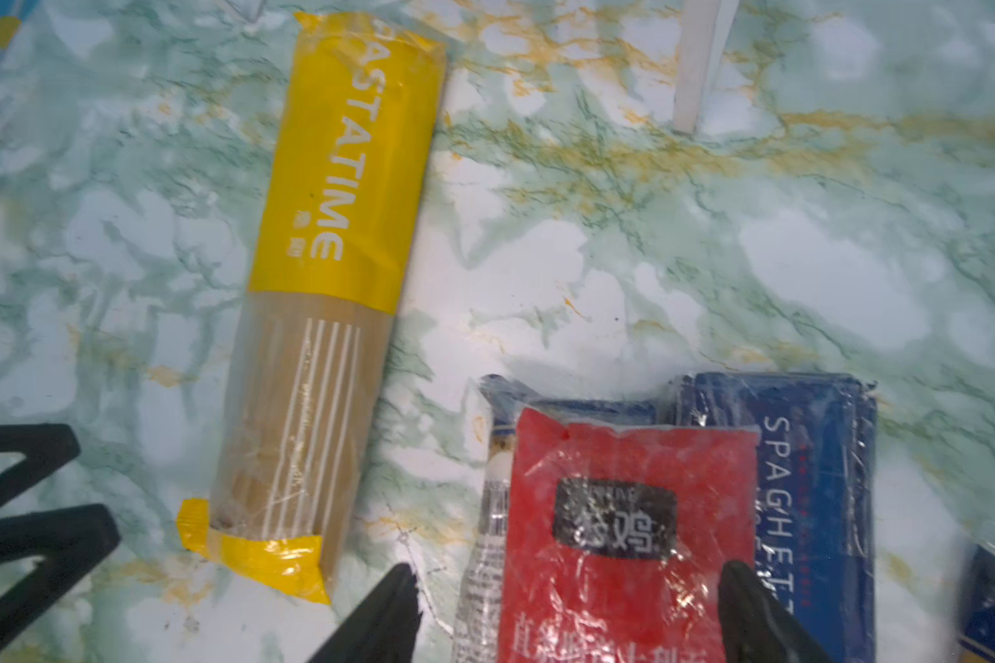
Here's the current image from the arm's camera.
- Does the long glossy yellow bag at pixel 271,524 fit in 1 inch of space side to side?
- no
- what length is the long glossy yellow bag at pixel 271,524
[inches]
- 10 inches
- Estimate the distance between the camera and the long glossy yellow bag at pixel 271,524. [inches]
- 7 inches
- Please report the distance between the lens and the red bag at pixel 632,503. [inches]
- 6 inches
